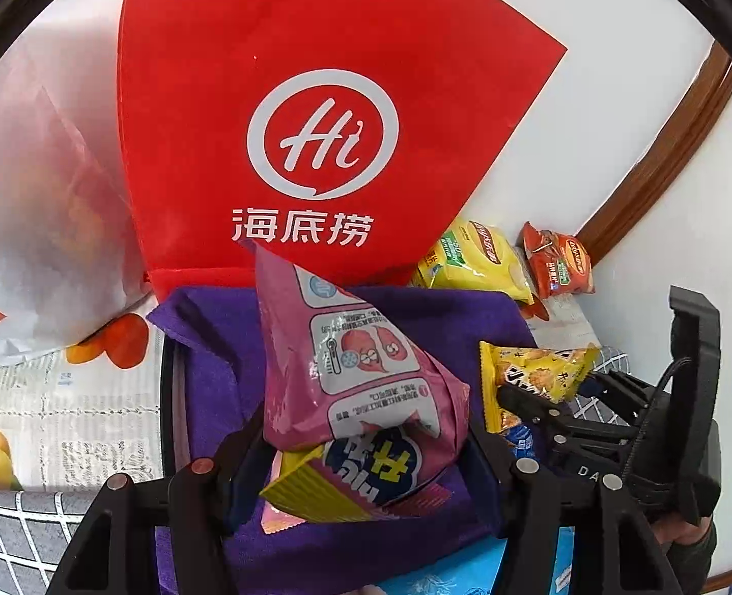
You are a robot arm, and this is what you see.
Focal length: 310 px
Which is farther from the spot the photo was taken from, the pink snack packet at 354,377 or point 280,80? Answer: point 280,80
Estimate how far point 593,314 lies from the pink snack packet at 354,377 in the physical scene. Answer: around 66.5 centimeters
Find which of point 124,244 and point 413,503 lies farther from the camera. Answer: point 124,244
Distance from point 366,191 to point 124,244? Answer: around 18.5 centimeters
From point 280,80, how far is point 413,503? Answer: around 18.5 centimeters
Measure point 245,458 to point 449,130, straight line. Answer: around 19.0 centimeters
